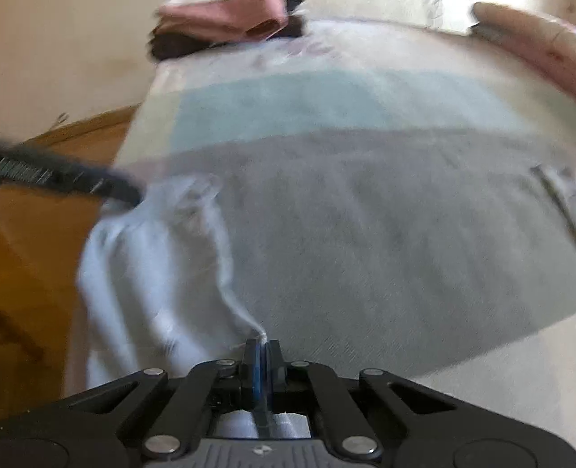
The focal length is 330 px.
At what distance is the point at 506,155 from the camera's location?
29.9cm

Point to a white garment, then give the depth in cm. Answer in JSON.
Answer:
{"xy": [148, 268], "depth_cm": 20.1}

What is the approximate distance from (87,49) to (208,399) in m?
1.669

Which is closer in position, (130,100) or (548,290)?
(548,290)

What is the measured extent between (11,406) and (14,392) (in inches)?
1.47

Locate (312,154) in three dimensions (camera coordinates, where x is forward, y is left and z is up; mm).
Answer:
(288, -22, 70)

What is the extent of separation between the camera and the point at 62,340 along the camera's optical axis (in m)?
0.663

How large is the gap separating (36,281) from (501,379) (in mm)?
1081

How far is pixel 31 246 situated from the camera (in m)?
0.891

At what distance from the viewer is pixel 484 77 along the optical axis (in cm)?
48.6

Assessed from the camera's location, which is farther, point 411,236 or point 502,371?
point 411,236

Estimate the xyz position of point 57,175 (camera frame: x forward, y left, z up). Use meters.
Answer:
(0.173, 0.145, 0.042)

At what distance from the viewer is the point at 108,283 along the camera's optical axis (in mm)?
193

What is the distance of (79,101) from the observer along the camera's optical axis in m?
1.307

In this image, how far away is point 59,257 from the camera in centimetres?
84.8

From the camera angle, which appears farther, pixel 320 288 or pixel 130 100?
pixel 130 100

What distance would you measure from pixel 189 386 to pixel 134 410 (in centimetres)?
1.8

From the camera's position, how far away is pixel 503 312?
0.573 feet
